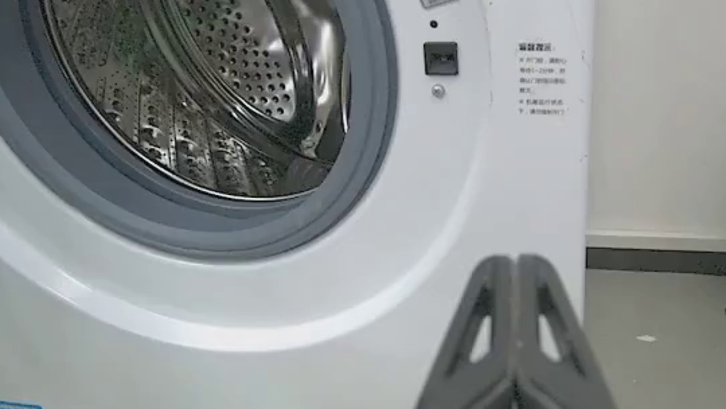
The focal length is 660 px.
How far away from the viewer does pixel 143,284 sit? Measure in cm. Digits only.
61.6
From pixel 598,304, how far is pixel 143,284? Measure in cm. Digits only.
63.2
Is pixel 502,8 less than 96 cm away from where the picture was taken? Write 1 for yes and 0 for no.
1
